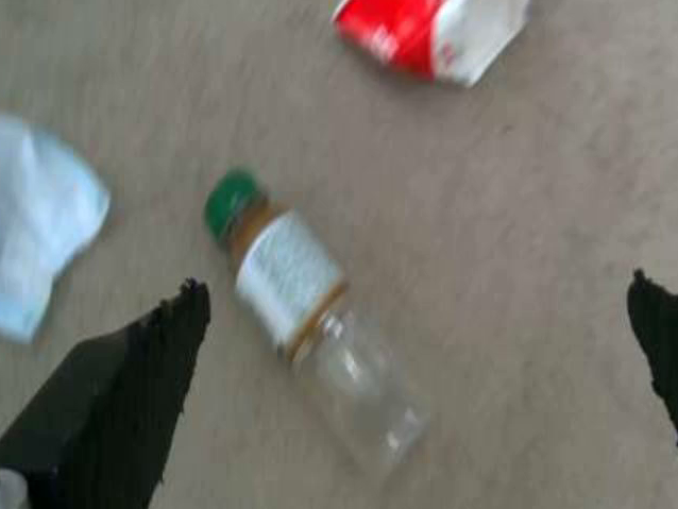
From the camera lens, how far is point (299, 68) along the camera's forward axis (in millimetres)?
401

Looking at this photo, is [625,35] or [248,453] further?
[625,35]

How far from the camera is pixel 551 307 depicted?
0.35 meters

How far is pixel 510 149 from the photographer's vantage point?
0.39 meters

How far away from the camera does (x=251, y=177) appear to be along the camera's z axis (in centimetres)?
34.2

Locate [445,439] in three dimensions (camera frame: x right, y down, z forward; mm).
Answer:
(70, 90, 327)

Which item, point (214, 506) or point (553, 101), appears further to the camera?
point (553, 101)

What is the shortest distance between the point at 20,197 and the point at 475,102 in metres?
0.32

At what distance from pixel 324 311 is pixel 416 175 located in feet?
0.39

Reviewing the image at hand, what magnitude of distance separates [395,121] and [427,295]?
0.343 feet

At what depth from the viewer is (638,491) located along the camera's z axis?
32.1 cm

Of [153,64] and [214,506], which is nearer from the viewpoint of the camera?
[214,506]

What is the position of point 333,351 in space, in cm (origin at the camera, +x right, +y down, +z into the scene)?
(-0.3, 4.8, 34.0)

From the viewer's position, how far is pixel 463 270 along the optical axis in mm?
361

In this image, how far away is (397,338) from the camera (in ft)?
1.13

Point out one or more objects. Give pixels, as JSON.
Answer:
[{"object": "clear bottle", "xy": [316, 317]}]

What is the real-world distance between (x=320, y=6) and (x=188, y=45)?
102 mm

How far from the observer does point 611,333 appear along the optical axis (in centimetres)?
35.2
